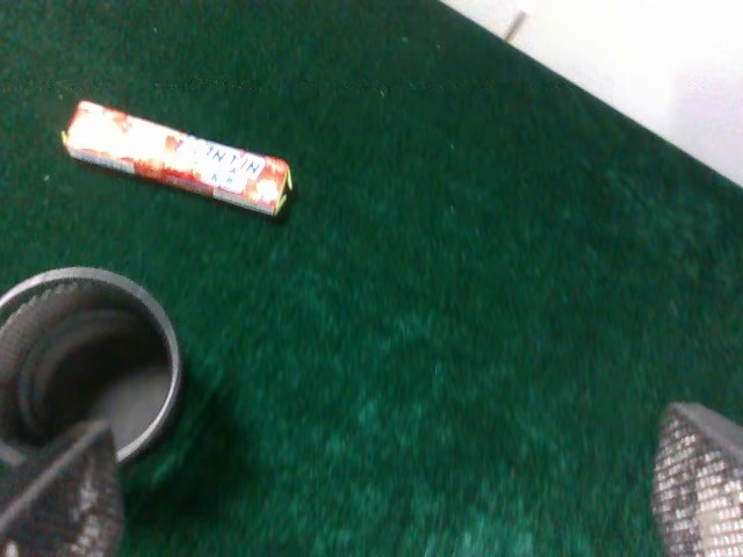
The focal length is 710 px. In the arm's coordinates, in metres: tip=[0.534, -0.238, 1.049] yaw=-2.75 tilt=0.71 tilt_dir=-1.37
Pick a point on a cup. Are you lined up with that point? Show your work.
Cup: at (81, 361)
Going straight down, the gripper lands at: (275, 484)
Error right in the picture ≈ -0.109 m
Error up in the picture ≈ 0.066 m
Picture right, in the arm's axes = (cos(yaw), sin(yaw)) = (cos(-2.75), sin(-2.75)) = (-0.924, -0.382)
Picture up, in the arm's axes = (-sin(yaw), cos(yaw)) = (0.382, -0.924)
Move = error right · picture right + error up · picture up = -0.109 · (-0.924, -0.382) + 0.066 · (0.382, -0.924) = (0.126, -0.019) m
New position = tip + move = (0.534, -0.238) + (0.126, -0.019) = (0.660, -0.257) m
Distance to move = √(0.126² + (-0.019)²) = 0.127 m
Lined up (within 0.02 m)? 0.127 ≥ 0.02, so no
